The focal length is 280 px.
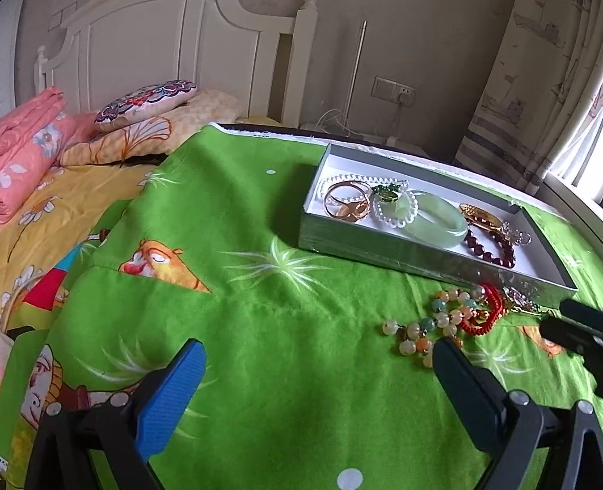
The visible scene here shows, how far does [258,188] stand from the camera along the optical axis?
0.882ft

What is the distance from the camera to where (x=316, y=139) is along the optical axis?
1.392ft

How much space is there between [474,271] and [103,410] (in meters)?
0.239

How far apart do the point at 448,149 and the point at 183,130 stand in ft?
3.447

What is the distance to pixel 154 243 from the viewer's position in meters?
0.184

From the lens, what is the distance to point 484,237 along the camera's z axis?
26.5 cm

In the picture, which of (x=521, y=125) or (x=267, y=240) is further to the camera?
(x=521, y=125)

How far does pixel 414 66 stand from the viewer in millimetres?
853

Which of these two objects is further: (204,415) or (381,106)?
(381,106)

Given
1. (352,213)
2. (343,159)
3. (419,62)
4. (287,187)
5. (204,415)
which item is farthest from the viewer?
(419,62)

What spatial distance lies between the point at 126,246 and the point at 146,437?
0.541 feet

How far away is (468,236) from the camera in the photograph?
0.244m

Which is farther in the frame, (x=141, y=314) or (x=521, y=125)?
(x=521, y=125)

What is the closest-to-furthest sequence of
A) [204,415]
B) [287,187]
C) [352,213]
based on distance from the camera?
1. [204,415]
2. [352,213]
3. [287,187]

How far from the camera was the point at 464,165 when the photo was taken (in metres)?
0.795

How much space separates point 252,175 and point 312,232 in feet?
0.430

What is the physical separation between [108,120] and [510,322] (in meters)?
1.034

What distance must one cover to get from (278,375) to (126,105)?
2.943ft

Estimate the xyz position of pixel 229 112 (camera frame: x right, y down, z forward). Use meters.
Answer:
(-0.260, -0.474, 0.881)

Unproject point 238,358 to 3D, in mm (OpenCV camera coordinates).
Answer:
(-34, 60, 135)

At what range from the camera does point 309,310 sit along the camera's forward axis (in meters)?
0.165

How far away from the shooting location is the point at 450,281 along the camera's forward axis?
0.652 ft

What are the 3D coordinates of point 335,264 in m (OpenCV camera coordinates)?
(0.025, 0.014, 0.202)
